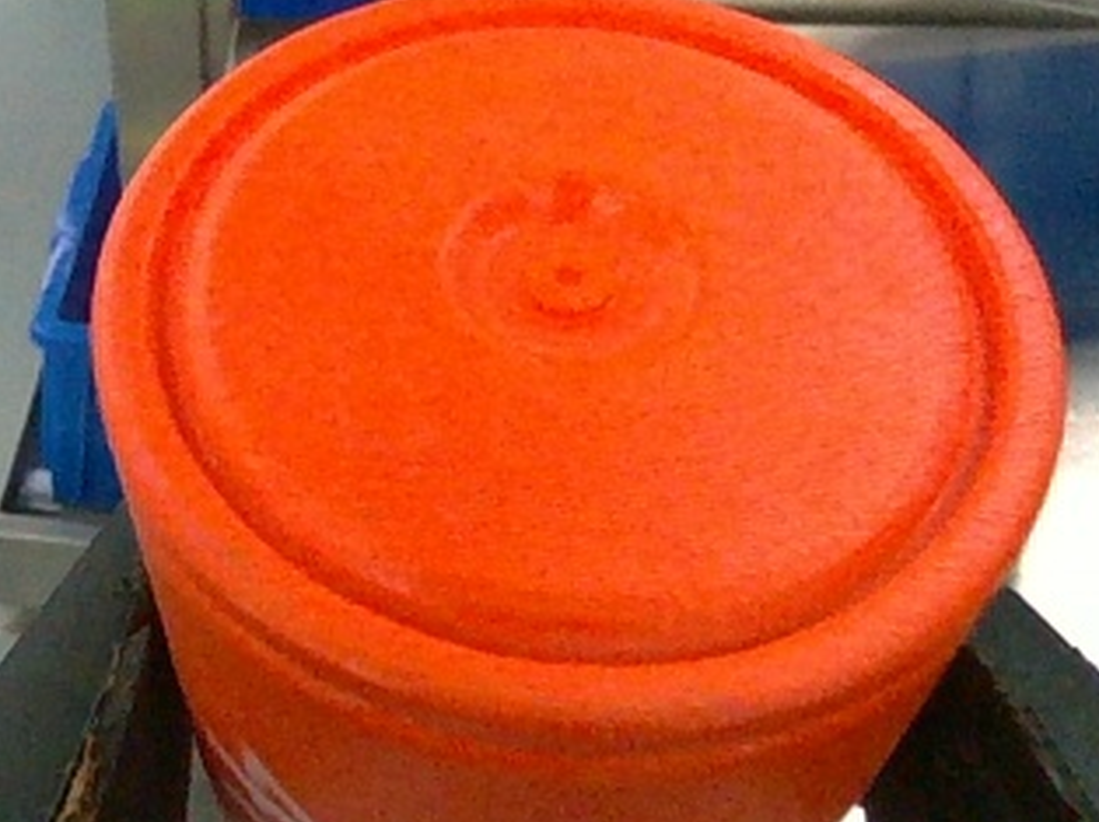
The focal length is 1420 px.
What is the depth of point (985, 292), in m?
0.070
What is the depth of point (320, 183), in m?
0.073
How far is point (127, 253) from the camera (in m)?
0.072
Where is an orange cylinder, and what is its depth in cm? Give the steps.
Pixel: (579, 358)
Opposite edges: (165, 621), (1063, 373)
Span in the image = √((1063 - 165)² + (621 - 373)²) = 932 px
Actual span ≈ 4.6 cm
Distance = focal length · actual span / span in the image = 1420 · 4.6 / 932 = 7.0 cm
